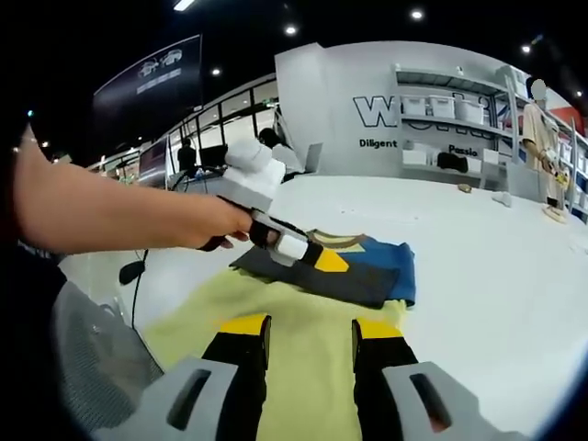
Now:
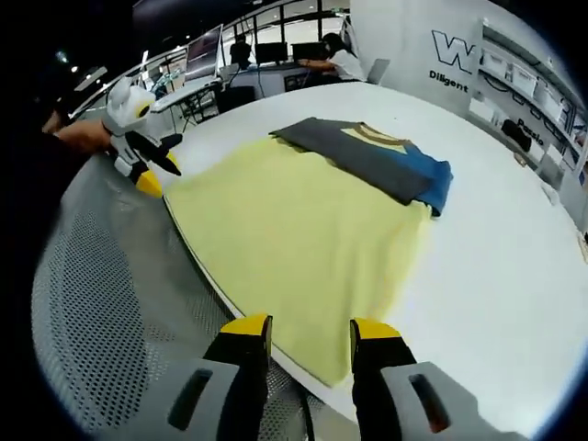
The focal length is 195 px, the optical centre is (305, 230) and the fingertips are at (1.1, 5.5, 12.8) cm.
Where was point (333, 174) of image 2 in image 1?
[304, 300]
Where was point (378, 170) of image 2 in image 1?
[345, 282]
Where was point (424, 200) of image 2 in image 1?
[396, 297]
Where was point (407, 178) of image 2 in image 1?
[373, 279]
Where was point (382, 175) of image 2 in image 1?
[350, 287]
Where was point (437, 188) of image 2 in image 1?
[405, 277]
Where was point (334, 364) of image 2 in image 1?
out of view
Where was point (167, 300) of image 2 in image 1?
out of view
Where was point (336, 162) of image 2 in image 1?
[303, 287]
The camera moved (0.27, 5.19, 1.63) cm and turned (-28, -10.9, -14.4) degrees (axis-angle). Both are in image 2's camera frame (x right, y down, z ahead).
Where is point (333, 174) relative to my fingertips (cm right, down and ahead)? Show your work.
Match in image 1: (304, 300)
Lens distortion: too large to triangulate
Depth by eye ≈ 28.3 cm
Right of the camera ≈ 4.3 cm
Down from the camera ≈ -8.6 cm
From the fingertips = (right, down, depth) - fingertips = (4.3, -8.6, 28.3) - (1.1, 5.5, 12.8) = (3.2, -14.1, 15.5) cm
If I closed now, would that point be between the fingertips? no
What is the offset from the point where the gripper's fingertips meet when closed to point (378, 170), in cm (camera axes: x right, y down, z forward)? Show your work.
Match in image 1: (345, 282)
Lens distortion: too large to triangulate
Depth by eye ≈ 27.9 cm
Right of the camera ≈ 11.5 cm
Down from the camera ≈ -9.5 cm
From the fingertips = (right, down, depth) - fingertips = (11.5, -9.5, 27.9) - (1.1, 5.5, 12.8) = (10.4, -15.0, 15.1) cm
If I closed now, would that point be between the fingertips? no
